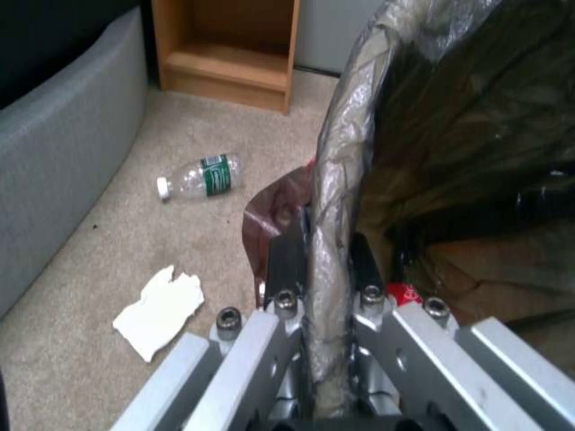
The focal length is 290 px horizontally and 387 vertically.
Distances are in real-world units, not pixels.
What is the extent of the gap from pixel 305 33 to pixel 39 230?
0.946 meters

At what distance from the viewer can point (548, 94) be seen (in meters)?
0.144

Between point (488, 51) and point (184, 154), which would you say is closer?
point (488, 51)

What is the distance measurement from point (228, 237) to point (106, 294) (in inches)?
8.48

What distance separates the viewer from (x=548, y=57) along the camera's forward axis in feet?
0.450

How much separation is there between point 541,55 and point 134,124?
2.404 ft

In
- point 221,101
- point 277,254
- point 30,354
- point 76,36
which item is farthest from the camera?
point 221,101

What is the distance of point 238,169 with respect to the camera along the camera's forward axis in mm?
642

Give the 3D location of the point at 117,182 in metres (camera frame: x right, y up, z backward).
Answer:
(-0.356, 0.057, -0.614)

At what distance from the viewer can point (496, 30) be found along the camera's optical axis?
127 mm

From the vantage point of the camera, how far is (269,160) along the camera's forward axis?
75.5 centimetres

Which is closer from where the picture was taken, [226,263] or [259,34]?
[226,263]

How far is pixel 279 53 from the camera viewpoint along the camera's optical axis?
3.412 feet

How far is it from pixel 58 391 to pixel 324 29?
3.501ft

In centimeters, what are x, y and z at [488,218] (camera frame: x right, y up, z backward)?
(12.8, 0.0, -18.9)

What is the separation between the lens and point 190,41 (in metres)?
0.988

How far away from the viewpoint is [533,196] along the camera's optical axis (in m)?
0.172

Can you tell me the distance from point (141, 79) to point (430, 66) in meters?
0.767

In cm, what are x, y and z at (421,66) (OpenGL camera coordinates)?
(5.5, 4.8, -12.2)

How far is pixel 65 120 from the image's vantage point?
0.457 meters

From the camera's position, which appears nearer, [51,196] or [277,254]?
[277,254]

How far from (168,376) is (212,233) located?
51.3 cm

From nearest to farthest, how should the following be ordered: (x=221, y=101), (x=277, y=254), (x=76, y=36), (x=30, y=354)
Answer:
1. (x=277, y=254)
2. (x=30, y=354)
3. (x=76, y=36)
4. (x=221, y=101)
